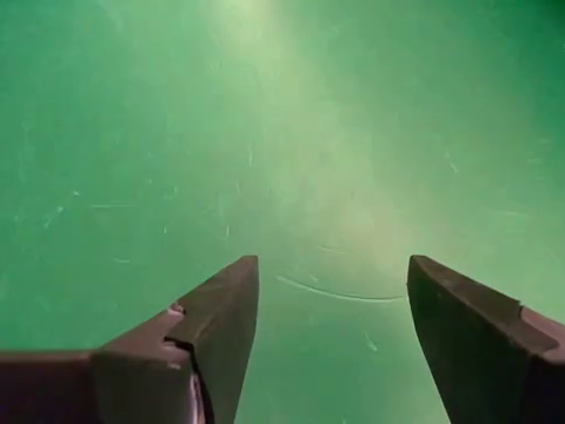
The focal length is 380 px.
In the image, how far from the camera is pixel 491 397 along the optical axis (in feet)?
0.225

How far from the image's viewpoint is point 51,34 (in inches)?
9.94

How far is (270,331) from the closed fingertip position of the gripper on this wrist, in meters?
0.088

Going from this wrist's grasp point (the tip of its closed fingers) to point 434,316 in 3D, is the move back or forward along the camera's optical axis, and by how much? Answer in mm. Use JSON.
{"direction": "back", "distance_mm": 19}

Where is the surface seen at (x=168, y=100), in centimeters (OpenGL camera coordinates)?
(-6.6, 6.5, -22.7)

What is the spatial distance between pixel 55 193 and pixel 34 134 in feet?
0.141

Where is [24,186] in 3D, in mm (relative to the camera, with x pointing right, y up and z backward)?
(-149, 15, -225)

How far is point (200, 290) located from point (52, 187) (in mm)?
184

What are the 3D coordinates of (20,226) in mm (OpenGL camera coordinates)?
(-146, -8, -218)

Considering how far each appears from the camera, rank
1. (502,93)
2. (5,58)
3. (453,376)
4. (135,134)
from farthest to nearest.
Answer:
(5,58)
(135,134)
(502,93)
(453,376)

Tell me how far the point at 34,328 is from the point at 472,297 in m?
0.213

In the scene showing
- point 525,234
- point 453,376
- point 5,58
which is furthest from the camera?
point 5,58

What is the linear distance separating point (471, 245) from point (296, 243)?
0.281ft

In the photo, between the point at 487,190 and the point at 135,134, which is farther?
the point at 135,134

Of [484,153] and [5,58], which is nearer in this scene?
[484,153]

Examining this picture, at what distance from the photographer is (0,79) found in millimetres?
248

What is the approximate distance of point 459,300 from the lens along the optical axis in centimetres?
7.7

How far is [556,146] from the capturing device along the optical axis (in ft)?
0.615

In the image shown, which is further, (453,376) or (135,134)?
(135,134)

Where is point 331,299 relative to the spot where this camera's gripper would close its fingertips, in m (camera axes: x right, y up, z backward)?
(0.008, -0.024, -0.076)

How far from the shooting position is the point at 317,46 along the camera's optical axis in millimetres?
222

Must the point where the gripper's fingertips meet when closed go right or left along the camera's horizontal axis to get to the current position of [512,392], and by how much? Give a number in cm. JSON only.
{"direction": "right", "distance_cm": 2.4}

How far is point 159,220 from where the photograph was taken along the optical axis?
0.682 ft

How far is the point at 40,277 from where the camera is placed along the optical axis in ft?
0.685

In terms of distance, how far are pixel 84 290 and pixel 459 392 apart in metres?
0.188

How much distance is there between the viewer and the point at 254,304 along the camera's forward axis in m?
0.098

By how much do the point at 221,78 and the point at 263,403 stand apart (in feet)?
0.578
